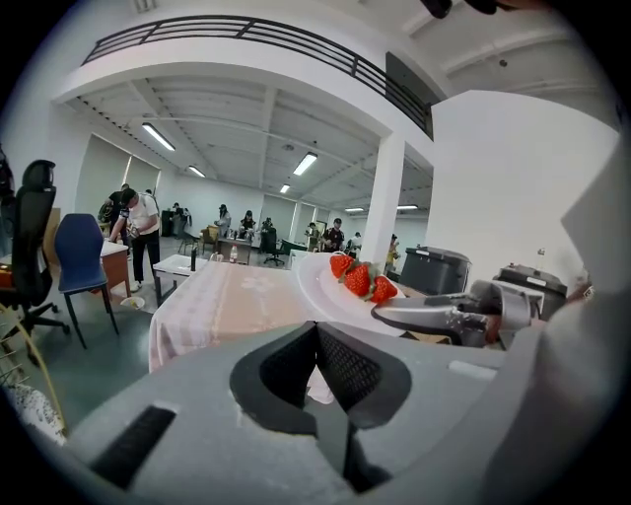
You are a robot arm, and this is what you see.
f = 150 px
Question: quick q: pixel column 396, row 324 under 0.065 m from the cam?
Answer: no

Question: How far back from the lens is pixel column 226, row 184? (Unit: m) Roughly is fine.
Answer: I'd estimate 4.7 m.

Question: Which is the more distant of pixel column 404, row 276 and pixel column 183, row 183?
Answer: Probably pixel column 183, row 183.

